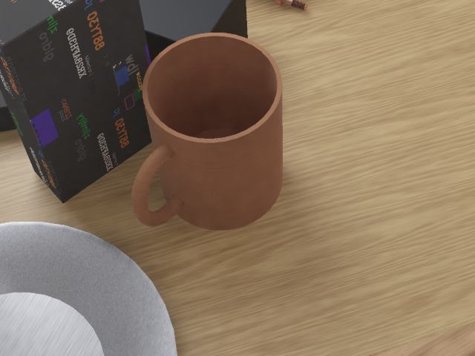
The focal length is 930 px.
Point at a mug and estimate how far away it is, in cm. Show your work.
Position in the image: (212, 106)
Endpoints: (204, 228), (215, 33)
Size in the image = sqrt((215 - 204)^2 + (228 - 33)^2) = 195 px
Actual size ≈ 13.4 cm
Depth = focal length * actual size / size in the image = 930 * 13.4 / 195 = 63.9 cm
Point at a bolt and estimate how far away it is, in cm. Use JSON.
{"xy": [293, 4], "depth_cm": 74.1}
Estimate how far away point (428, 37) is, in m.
0.725
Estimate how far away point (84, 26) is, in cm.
54.9
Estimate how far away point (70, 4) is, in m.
0.530
